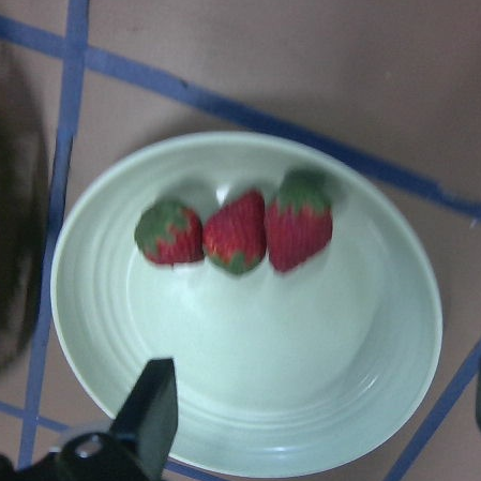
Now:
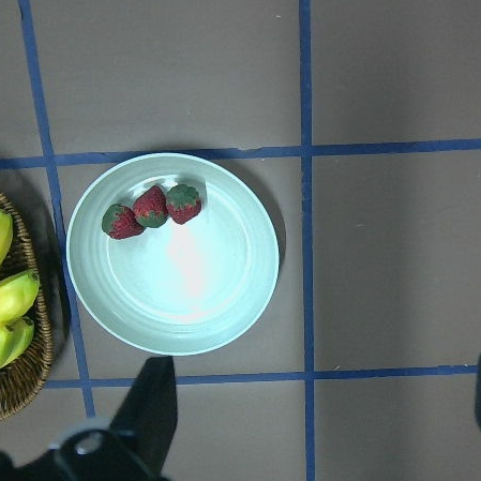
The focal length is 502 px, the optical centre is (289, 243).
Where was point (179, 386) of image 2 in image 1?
[170, 465]
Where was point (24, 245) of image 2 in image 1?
out of view
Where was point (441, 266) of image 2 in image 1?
out of view
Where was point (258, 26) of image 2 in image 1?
out of view
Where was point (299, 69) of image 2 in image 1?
out of view
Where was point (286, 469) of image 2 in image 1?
out of view
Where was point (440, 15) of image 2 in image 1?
out of view
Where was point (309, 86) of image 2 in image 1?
out of view
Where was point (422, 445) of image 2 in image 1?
out of view
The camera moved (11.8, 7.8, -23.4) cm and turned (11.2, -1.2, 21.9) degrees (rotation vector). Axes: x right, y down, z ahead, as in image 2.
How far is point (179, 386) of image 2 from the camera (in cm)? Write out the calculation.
Match in image 1: (170, 465)
Lens distortion: small
Corrected for the turn = (170, 465) rotated by (-11.2, 1.2, -21.9) degrees = (289, 624)
Parallax in y = 624 - 386 = 238 px
Pixels from centre = 624 - 243 = 381 px
Depth = (focal length * move down - pixels from centre * move ahead) / parallax = (502 * 7.8 - 381 * (-23.4)) / 238 = (3915.6 - (-8915.4)) / 238 = 12831 / 238 = 53.9 cm
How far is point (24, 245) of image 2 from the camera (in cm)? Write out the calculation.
Match in image 1: out of view, so can't triangulate
Depth ≈ 44.9 cm
